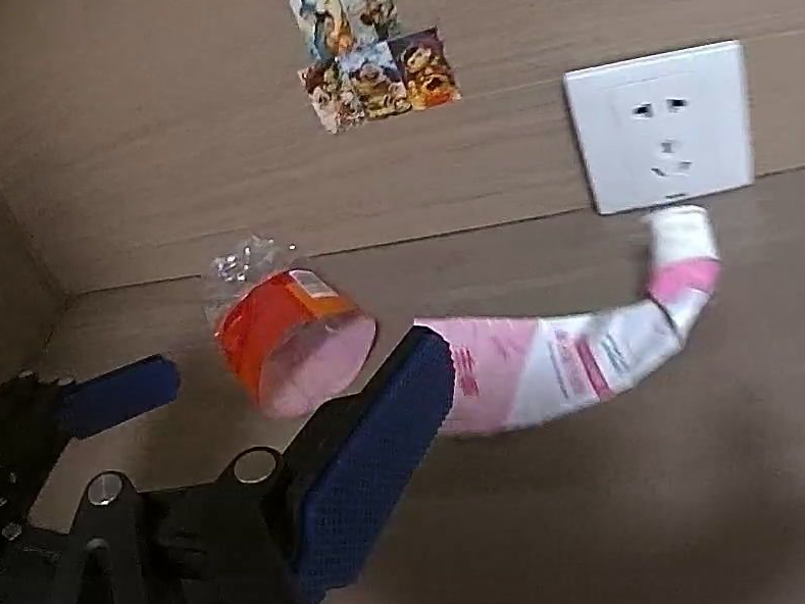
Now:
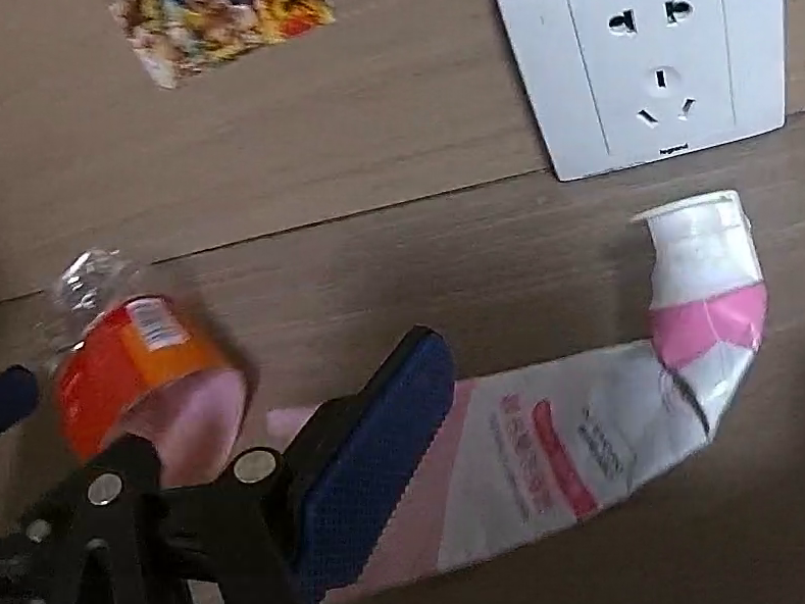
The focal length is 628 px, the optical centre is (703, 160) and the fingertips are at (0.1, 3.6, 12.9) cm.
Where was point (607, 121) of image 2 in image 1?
[632, 175]
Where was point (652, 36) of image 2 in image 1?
[662, 120]
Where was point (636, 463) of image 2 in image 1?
[637, 365]
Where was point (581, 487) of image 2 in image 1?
[602, 380]
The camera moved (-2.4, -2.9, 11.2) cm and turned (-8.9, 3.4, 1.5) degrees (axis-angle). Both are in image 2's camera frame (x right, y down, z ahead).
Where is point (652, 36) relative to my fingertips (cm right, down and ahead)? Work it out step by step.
In image 1: (662, 120)
Lens distortion: small
Corrected for the turn = (662, 120) rotated by (8.9, -3.4, -1.5) degrees = (621, 21)
Disparity in x = 621 − 652 = -31 px
Pixels from centre = 621 − 703 = -82 px
Depth = (focal length × move right − pixels from centre × move ahead) ÷ disparity = (628 × (-2.4) − (-82) × 11.2) ÷ (-31) = (-1507.2 − (-918.4)) ÷ (-31) = -588.8 ÷ (-31) = 19.0 cm
Right of the camera = (x − centre x) × depth ÷ focal length = (652 − 703) × 19.0 ÷ 628 = -1.5 cm
Down from the camera = (y − centre y) × depth ÷ focal length = (36 − 160) × 19.0 ÷ 628 = -3.8 cm
From the fingertips = (right, down, depth) − fingertips = (-1.5, -3.8, 19.0) − (0.1, 3.6, 12.9) = (-1.6, -7.4, 6.1) cm
Is that point where the fingertips would close? no
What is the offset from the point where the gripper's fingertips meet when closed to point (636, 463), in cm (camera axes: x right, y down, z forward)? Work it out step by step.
In image 1: (637, 365)
Lens distortion: noticeable, but triangulation still works here
Corrected for the turn = (637, 365) rotated by (8.9, -3.4, -1.5) degrees = (606, 265)
Disparity in y = 265 − 463 = -198 px
Pixels from centre = 265 − 160 = 105 px
Depth = (focal length × move down − pixels from centre × move ahead) ÷ disparity = (628 × (-2.9) − 105 × 11.2) ÷ (-198) = (-1821.2 − 1176) ÷ (-198) = -2997.2 ÷ (-198) = 15.1 cm
Right of the camera ≈ -1.8 cm
Down from the camera ≈ 7.9 cm
From the fingertips = (right, down, depth) − fingertips = (-1.8, 7.9, 15.1) − (0.1, 3.6, 12.9) = (-1.9, 4.3, 2.2) cm
Is that point where the fingertips would close? no
